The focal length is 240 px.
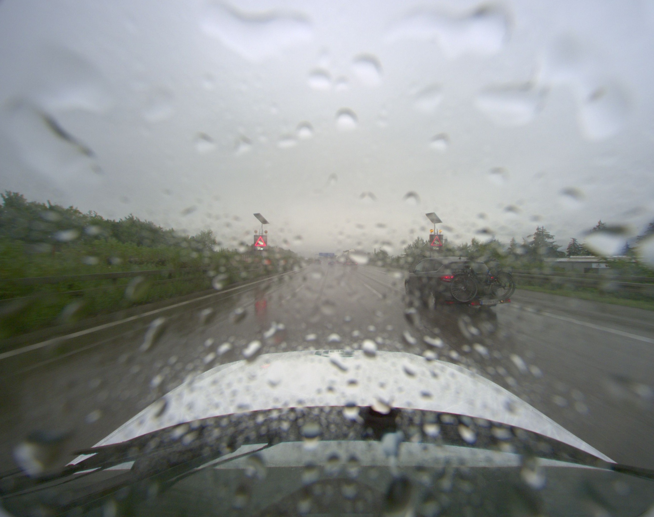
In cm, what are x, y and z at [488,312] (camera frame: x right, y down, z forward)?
(359, 125, 559)

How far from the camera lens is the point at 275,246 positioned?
2735 cm

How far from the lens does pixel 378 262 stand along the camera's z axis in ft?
166

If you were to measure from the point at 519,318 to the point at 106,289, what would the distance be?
425 inches

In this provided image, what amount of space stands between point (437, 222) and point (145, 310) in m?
26.7

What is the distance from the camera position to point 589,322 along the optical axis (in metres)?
5.55

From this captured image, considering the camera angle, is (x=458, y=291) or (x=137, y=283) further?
(x=137, y=283)

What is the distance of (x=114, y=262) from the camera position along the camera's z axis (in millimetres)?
9763

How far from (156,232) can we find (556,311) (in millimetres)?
51067

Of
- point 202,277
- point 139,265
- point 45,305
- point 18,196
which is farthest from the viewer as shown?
point 18,196

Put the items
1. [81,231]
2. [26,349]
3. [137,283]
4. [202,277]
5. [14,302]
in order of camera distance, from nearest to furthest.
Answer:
[26,349], [14,302], [137,283], [202,277], [81,231]

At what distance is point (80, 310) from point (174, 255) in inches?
301

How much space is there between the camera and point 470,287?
5984 millimetres

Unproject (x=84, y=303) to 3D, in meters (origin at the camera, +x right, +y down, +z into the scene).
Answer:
(-6.45, 1.20, 6.39)

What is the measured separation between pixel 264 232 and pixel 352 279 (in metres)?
29.3

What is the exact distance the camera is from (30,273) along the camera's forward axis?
5750 mm

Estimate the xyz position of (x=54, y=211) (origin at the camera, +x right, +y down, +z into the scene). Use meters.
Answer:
(-30.02, -4.86, 26.50)

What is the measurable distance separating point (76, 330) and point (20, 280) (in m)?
1.53

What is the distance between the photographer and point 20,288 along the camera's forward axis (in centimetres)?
541

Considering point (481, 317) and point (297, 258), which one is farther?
point (297, 258)

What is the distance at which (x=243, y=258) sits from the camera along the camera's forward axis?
22957 millimetres

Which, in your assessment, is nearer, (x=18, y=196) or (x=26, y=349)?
(x=26, y=349)

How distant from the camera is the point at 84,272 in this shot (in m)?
7.59
